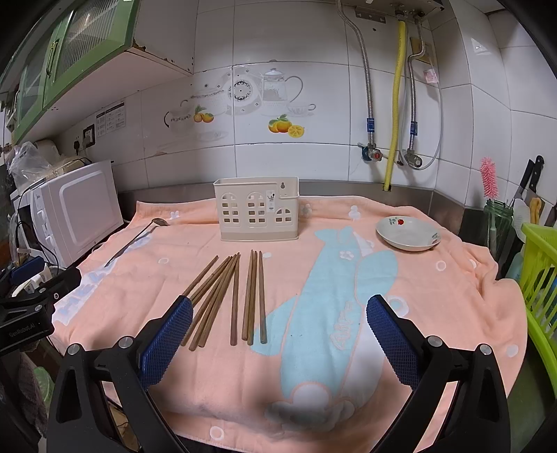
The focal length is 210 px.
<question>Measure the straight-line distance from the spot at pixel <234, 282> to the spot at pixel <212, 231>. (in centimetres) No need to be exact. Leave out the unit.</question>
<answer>24</answer>
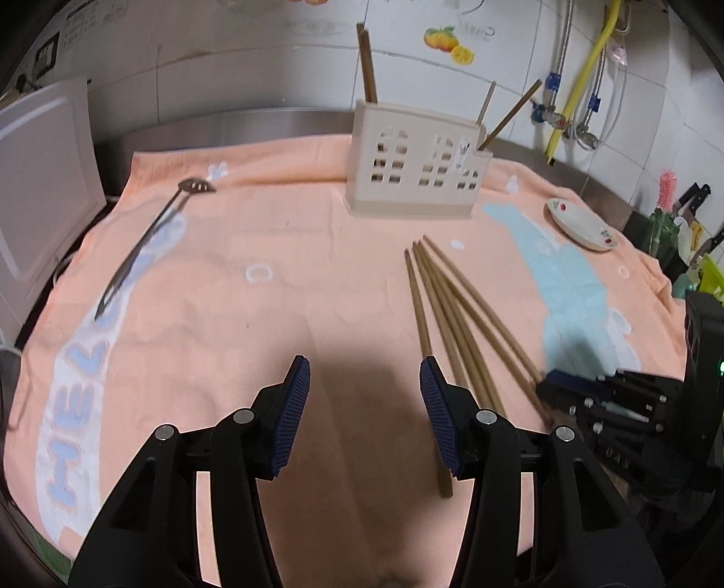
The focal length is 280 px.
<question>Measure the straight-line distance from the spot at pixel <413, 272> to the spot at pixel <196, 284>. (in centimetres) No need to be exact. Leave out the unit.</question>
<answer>21</answer>
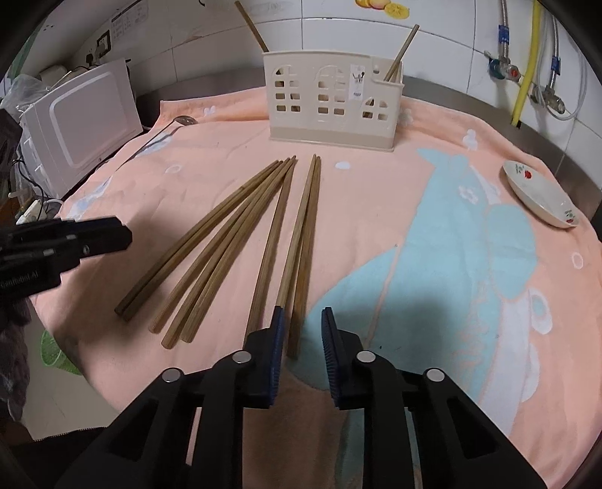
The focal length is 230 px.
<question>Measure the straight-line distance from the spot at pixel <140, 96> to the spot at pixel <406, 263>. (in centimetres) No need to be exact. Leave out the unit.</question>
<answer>74</answer>
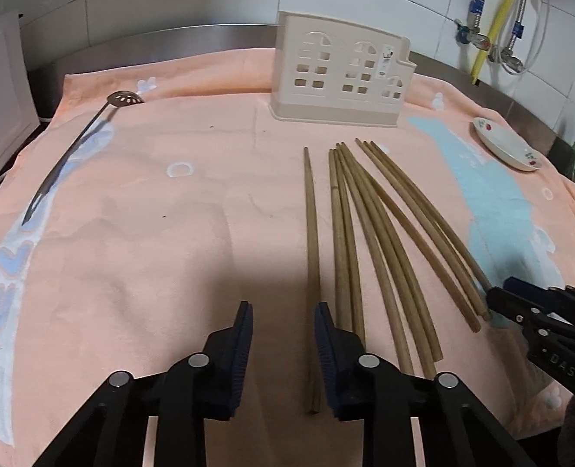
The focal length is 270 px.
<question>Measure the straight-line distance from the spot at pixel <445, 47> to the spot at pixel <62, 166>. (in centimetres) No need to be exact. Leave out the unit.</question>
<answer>68</answer>
